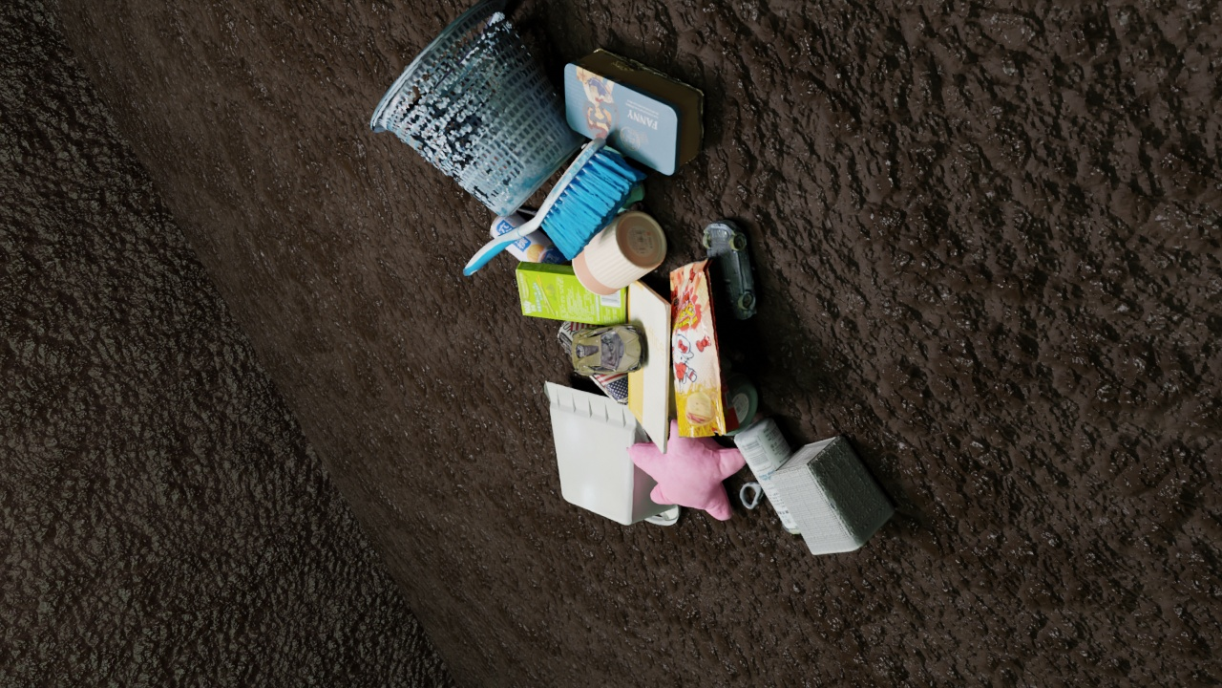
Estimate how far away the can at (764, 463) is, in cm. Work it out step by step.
Endpoints: (739, 431), (799, 534)
True size ≈ 15.4 cm
Size in the image = √((799 - 739)² + (534 - 431)²) = 119 px
Focal length ≈ 880 px
Distance from the camera = focal length · true size / size in the image = 880 · 15.4 / 119 = 113.9 cm
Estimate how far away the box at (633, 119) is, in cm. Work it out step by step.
Endpoints: (564, 73), (703, 135)
True size ≈ 17.1 cm
Size in the image = √((703 - 564)² + (135 - 73)²) = 152 px
Distance from the camera = focal length · true size / size in the image = 880 · 17.1 / 152 = 99.0 cm
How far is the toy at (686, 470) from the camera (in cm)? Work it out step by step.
Endpoints: (628, 447), (731, 475)
True size ≈ 15.5 cm
Size in the image = √((731 - 628)² + (475 - 447)²) = 107 px
Distance from the camera = focal length · true size / size in the image = 880 · 15.5 / 107 = 127.5 cm
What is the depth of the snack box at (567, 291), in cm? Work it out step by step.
Endpoints: (517, 287), (625, 300)
True size ≈ 15.4 cm
Size in the image = √((625 - 517)² + (300 - 287)²) = 109 px
Distance from the camera = focal length · true size / size in the image = 880 · 15.4 / 109 = 124.3 cm
